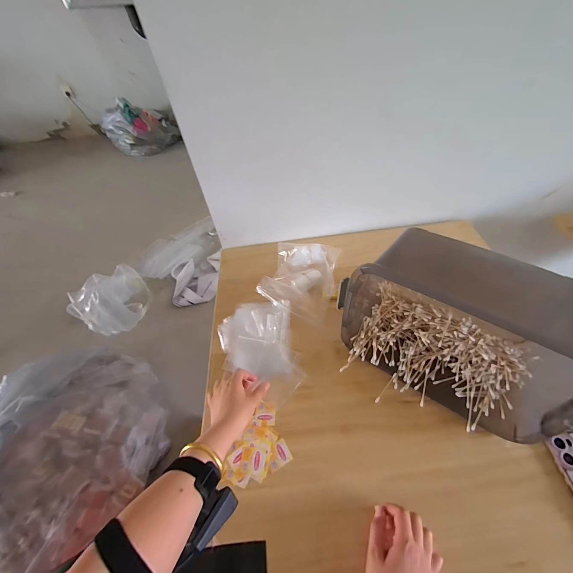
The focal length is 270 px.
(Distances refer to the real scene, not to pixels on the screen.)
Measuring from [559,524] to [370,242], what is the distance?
25.82 inches

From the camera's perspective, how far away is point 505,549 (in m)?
0.41

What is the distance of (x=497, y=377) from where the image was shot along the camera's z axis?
1.650ft

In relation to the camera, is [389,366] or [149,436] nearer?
[389,366]

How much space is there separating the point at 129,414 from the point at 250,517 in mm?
748

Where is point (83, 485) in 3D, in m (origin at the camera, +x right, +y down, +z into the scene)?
(-0.593, 0.584, 0.855)

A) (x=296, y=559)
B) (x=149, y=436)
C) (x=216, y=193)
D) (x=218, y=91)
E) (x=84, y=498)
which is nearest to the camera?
(x=296, y=559)

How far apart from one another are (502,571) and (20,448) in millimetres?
1199

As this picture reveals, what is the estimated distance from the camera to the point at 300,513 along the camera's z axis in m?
0.45

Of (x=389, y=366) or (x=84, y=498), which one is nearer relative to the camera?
(x=389, y=366)

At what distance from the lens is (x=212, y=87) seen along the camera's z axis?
0.63 m

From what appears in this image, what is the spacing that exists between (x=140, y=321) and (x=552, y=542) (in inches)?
57.02

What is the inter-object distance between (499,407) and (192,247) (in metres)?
1.56

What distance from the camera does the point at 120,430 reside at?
0.92 m

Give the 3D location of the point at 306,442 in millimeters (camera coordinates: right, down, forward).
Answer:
(40, 288, 512)

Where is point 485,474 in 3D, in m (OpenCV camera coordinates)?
(0.343, 0.322, 0.457)

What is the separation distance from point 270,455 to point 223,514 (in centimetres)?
14.5

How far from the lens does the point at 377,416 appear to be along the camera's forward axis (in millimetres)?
520

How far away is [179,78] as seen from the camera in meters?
0.57

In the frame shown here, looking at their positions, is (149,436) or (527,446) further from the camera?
(149,436)

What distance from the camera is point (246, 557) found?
0.59 metres

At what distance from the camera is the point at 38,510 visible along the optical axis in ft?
2.77

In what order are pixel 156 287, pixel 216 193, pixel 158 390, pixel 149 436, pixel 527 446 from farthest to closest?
pixel 156 287 > pixel 158 390 > pixel 149 436 > pixel 216 193 > pixel 527 446
